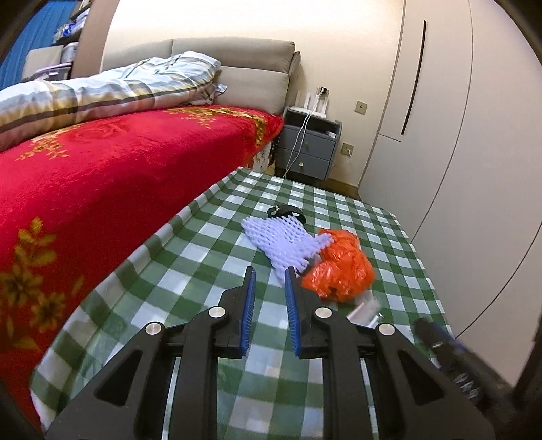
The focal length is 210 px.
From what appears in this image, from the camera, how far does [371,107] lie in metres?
1.22

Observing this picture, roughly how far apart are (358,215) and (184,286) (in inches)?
16.37

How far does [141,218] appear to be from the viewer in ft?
0.72

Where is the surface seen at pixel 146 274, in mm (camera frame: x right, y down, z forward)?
(-148, 64, 210)

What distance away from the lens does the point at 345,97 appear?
4.000ft

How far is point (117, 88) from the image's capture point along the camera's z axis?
0.39 metres

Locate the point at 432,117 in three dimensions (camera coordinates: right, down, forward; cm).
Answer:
(68.8, -44.2, 60.7)

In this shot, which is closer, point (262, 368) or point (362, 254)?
point (262, 368)

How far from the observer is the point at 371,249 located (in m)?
0.36

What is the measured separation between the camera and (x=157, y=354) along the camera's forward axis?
5.3 centimetres

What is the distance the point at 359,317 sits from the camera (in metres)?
0.21

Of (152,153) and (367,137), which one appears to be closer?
(152,153)

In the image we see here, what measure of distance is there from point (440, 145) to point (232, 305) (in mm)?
874

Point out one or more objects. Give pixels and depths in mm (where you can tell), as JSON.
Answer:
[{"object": "red blanket", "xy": [102, 176], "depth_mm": 162}, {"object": "purple foam net", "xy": [285, 242]}, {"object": "orange plastic bag", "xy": [342, 267], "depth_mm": 226}, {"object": "checked cloth", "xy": [210, 271], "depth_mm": 245}]

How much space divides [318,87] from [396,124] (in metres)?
0.60

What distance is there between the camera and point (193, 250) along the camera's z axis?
26.5cm

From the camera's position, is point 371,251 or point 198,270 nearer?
point 198,270

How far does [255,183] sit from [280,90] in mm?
875
